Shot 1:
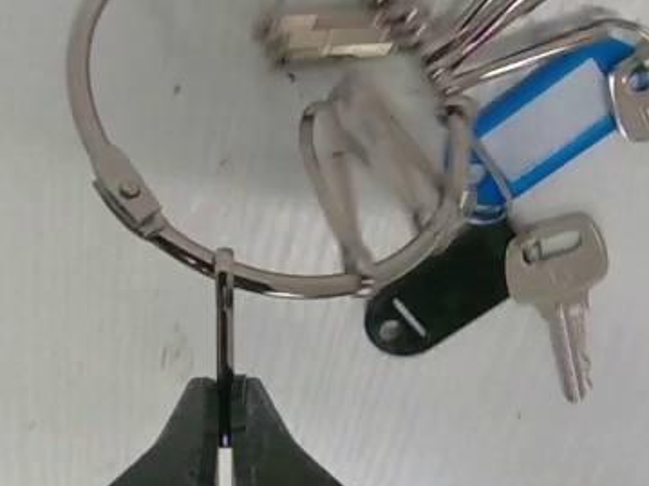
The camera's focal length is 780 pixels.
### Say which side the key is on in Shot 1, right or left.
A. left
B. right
B

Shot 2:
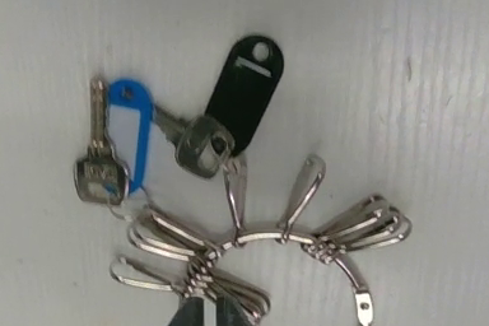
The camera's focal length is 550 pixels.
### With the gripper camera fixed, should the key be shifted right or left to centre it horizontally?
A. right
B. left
A

